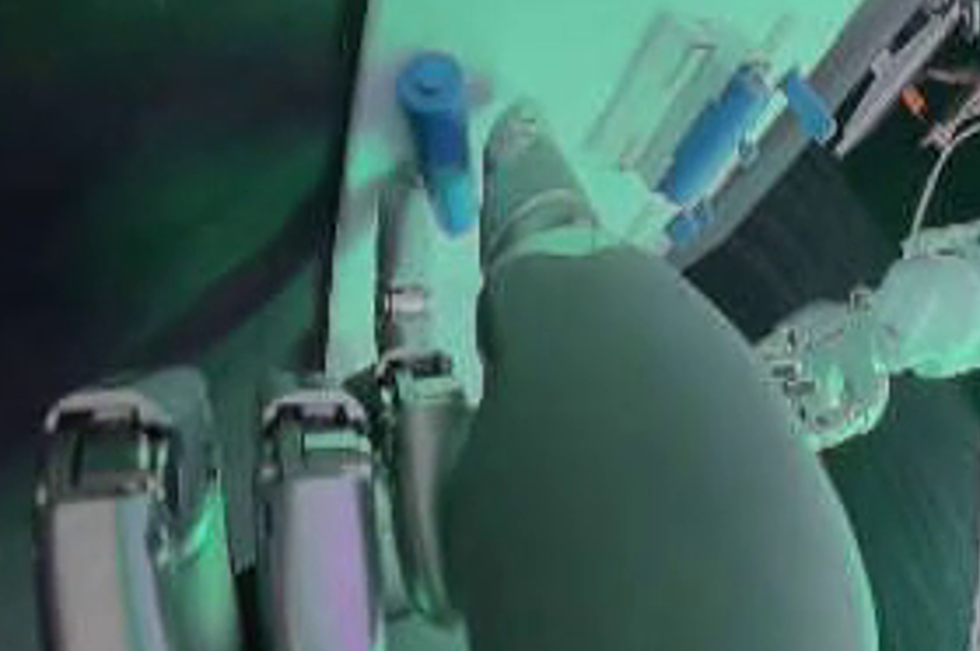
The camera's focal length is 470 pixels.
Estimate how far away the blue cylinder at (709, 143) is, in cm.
18.9
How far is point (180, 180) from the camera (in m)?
0.085
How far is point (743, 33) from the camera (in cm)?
19.3
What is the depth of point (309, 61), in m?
0.088
